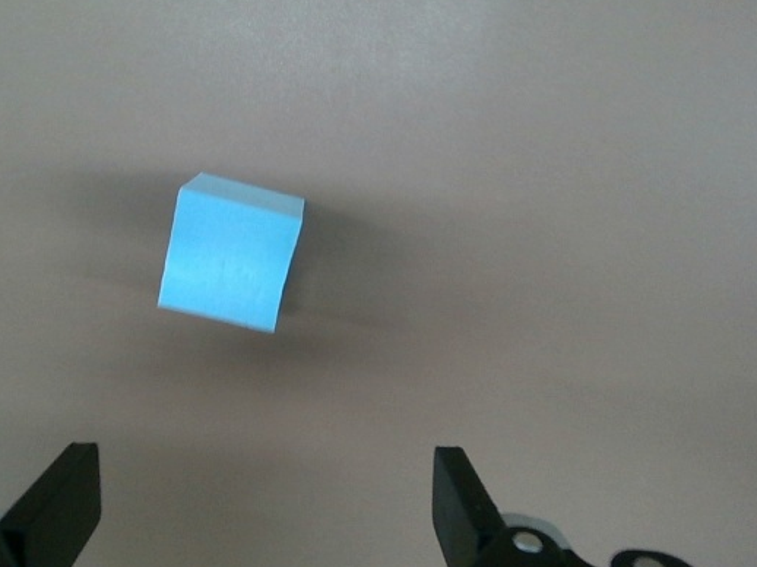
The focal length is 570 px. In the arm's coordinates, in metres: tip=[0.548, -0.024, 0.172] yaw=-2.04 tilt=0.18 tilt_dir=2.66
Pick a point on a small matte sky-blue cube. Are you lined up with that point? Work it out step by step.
Small matte sky-blue cube: at (236, 230)
Where the gripper would land: (283, 303)
Gap right in the image: about -0.021 m
Gap up in the image: about 0.037 m
Image right, in the arm's axes = (cos(yaw), sin(yaw)) = (cos(-2.04), sin(-2.04)) = (-0.452, -0.892)
Image up, in the arm's axes = (-sin(yaw), cos(yaw)) = (0.892, -0.452)
Move = gap right * image right + gap up * image up = -0.021 * (-0.452, -0.892) + 0.037 * (0.892, -0.452) = (0.042, 0.002) m
Target = tip + move = (0.548, -0.024) + (0.042, 0.002) = (0.590, -0.022) m
Distance to move = sqrt(0.042^2 + 0.002^2) = 0.042 m
Lined up (within 0.02 m)? 0.042 >= 0.02, so no
